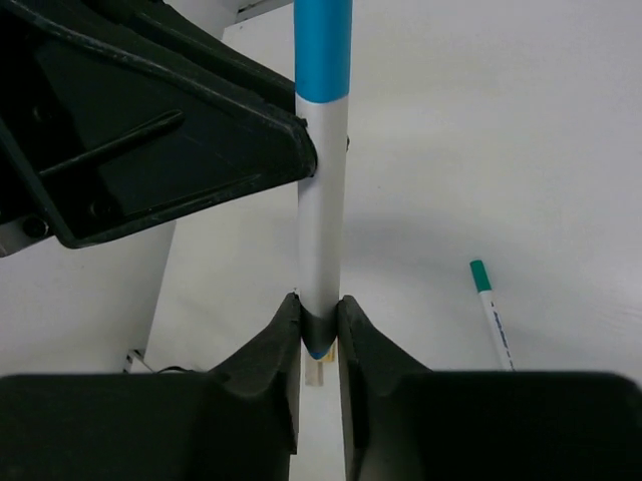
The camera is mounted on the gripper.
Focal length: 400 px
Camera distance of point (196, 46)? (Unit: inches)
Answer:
4.2
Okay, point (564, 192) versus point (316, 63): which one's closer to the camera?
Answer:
point (316, 63)
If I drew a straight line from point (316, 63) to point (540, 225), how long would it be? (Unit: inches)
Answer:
12.7
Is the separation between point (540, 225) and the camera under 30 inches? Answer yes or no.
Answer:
yes
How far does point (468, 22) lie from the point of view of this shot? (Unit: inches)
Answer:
16.8
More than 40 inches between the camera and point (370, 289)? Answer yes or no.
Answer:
no
